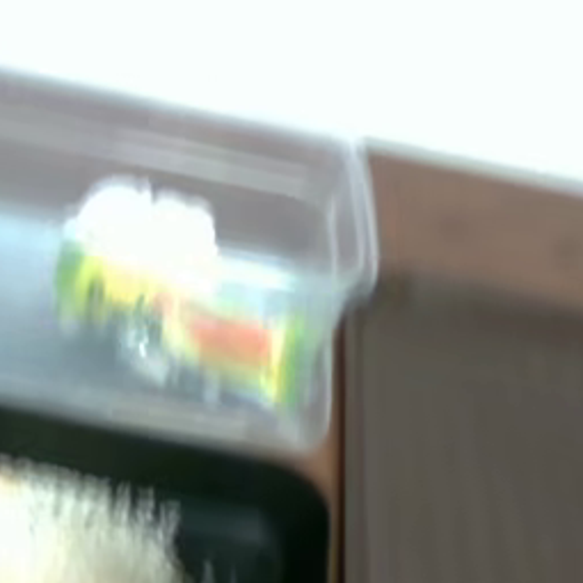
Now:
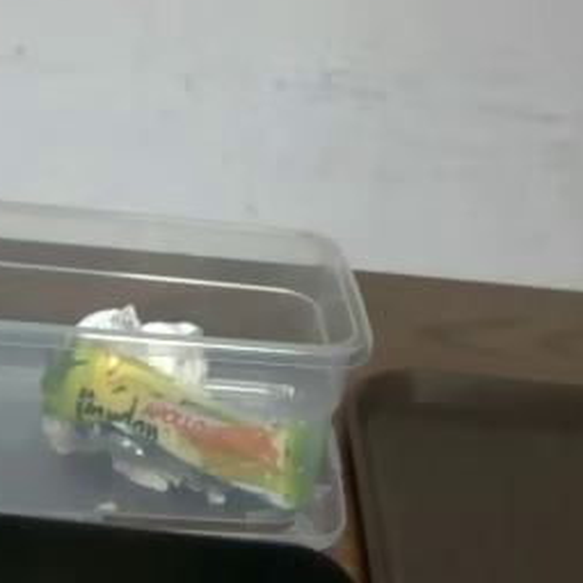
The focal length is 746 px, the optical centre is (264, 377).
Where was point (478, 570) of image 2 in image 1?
[444, 481]
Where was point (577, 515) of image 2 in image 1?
[544, 437]
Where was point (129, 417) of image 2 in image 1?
[136, 308]
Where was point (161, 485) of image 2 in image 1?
[162, 375]
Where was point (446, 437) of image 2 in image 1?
[437, 346]
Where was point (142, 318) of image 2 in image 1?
[154, 190]
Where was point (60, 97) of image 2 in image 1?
out of view
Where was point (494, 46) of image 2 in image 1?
out of view
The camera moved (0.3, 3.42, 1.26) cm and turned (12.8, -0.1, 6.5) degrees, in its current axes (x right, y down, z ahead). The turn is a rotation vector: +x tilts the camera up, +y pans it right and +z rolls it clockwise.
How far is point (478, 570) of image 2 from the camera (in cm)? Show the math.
Same point in image 1: (444, 481)
Lens distortion: small
Without the rotation = (444, 481) rotated by (-12.8, 0.1, -6.5) degrees = (476, 636)
Disparity in y = 636 - 570 = 66 px
Pixels from centre = 636 - 377 = 259 px
Depth = (focal length * move down - pixels from centre * move ahead) / disparity = (746 * 3.42 - 259 * 1.26) / 66 = (2551.32 - 326.34) / 66 = 2224.98 / 66 = 33.7 cm
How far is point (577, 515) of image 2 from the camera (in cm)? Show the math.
Same point in image 1: (544, 437)
Lens distortion: small
Without the rotation = (544, 437) rotated by (-12.8, 0.1, -6.5) degrees = (571, 576)
Disparity in y = 576 - 515 = 61 px
Pixels from centre = 576 - 377 = 199 px
Depth = (focal length * move down - pixels from centre * move ahead) / disparity = (746 * 3.42 - 199 * 1.26) / 61 = (2551.32 - 250.74) / 61 = 2300.58 / 61 = 37.7 cm
